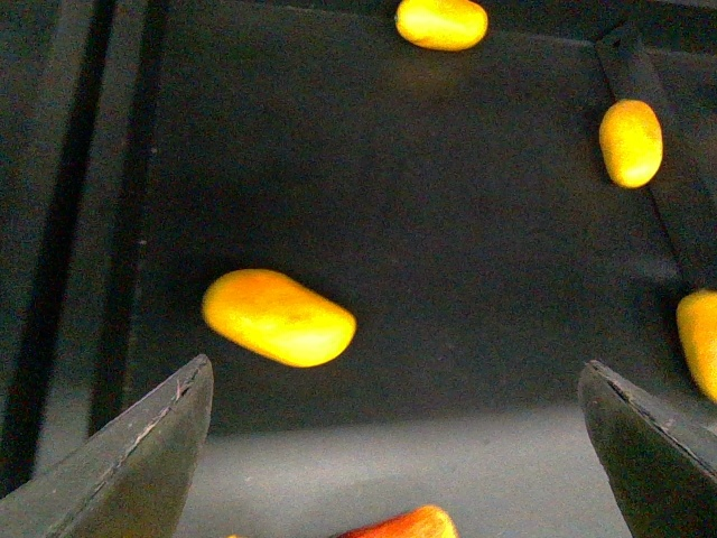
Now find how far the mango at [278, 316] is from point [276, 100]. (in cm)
Approx. 26.3 cm
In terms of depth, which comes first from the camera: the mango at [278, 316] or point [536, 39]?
The mango at [278, 316]
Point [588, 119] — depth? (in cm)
Approx. 56.3 cm
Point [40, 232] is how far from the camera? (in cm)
Approx. 30.3 cm
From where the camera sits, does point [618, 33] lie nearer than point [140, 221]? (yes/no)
No
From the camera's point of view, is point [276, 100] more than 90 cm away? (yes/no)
No
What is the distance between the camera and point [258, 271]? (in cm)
Approx. 35.8 cm
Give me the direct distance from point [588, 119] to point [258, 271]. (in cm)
Approx. 46.8 cm
